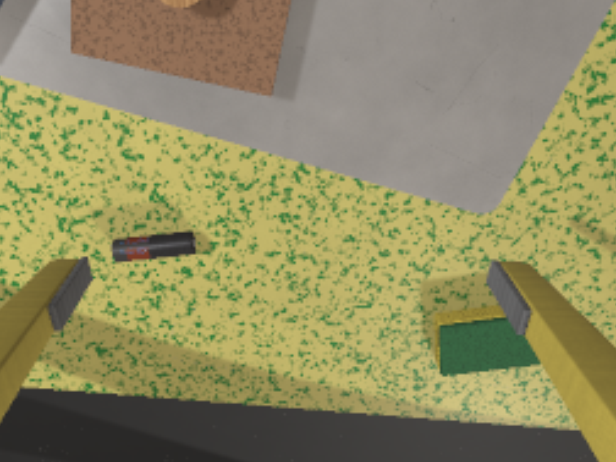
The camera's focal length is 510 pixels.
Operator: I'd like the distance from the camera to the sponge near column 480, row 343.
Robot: 490 millimeters
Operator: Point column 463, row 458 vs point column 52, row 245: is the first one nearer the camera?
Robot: No
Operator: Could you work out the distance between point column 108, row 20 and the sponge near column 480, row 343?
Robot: 418 millimeters
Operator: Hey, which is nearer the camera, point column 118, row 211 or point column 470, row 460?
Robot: Point column 118, row 211
